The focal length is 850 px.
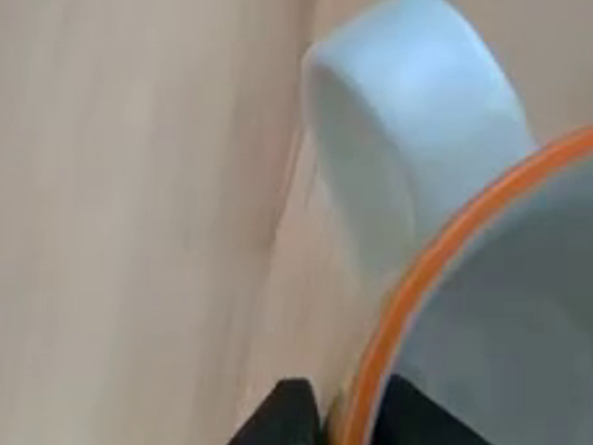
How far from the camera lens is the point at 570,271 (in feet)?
0.425

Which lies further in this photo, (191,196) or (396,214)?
(191,196)

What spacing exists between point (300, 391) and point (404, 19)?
4.8 centimetres

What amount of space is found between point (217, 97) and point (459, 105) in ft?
0.583

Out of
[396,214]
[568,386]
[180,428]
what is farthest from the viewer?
[180,428]

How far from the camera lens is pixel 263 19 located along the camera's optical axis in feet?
0.902

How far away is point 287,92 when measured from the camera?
0.894ft

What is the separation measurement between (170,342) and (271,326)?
0.032 m

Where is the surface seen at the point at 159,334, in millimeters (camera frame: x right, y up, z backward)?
(-43, -35, -262)

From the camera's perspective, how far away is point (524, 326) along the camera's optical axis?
135 millimetres

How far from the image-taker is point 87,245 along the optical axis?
26.4 centimetres

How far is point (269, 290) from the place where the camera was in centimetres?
26.5

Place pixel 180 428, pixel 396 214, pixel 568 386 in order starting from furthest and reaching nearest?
pixel 180 428 → pixel 568 386 → pixel 396 214

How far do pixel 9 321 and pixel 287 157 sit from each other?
0.336 feet

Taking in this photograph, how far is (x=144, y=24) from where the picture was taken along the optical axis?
0.273 metres

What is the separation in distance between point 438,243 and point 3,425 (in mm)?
208

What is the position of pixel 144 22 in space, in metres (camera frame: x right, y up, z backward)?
(-0.049, 0.064, -0.273)

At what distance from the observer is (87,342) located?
0.261m

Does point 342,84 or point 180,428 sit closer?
point 342,84

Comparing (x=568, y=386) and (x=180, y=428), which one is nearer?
(x=568, y=386)

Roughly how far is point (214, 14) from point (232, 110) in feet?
0.106

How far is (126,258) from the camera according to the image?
0.264 metres

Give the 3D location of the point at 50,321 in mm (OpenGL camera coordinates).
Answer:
(-78, -31, -261)
